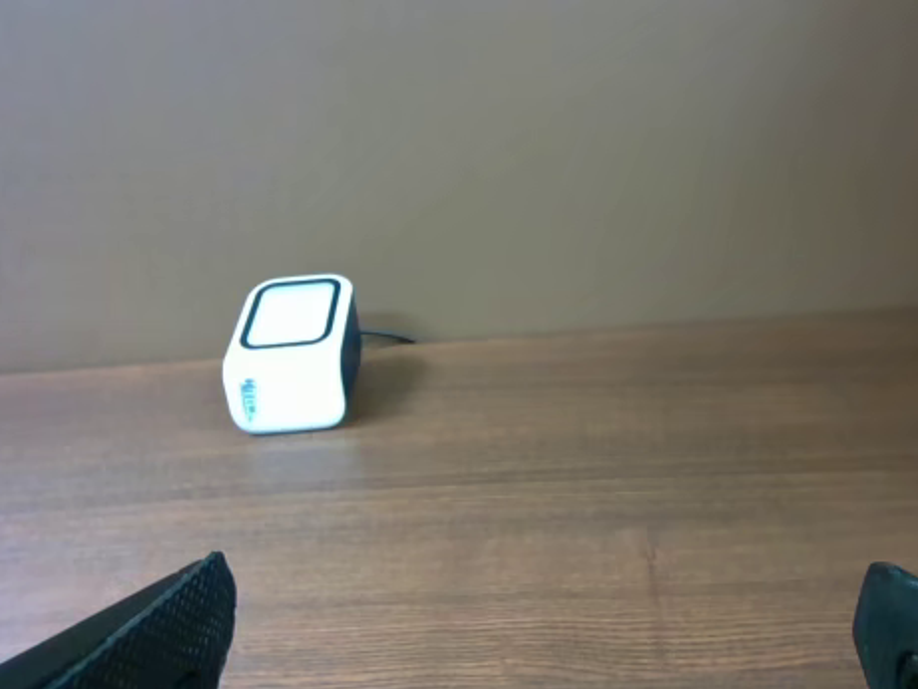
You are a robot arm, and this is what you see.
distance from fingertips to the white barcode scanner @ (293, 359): 44.0cm
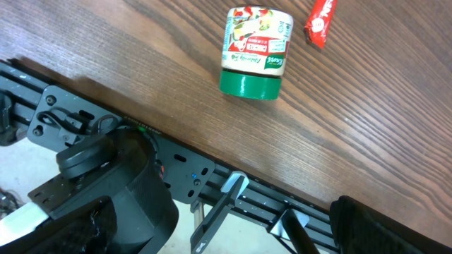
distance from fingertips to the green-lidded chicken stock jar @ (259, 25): 17.1cm
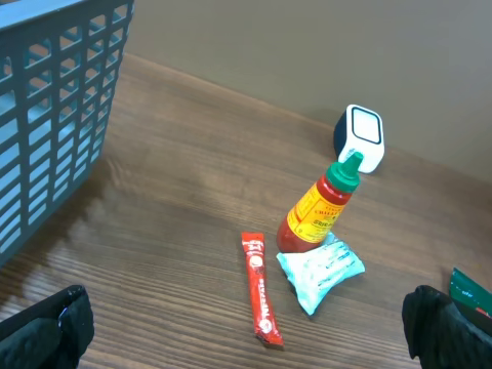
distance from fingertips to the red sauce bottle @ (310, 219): 34.7cm
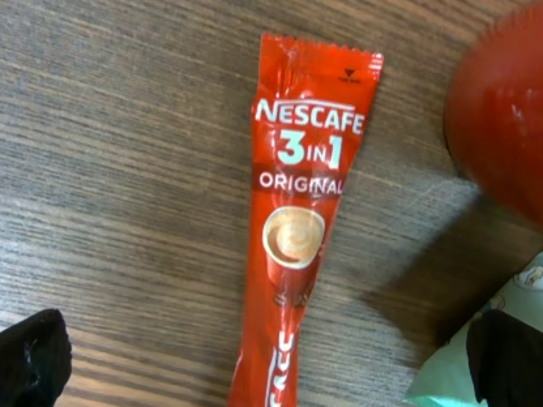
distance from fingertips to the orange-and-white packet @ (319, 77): 6.2cm
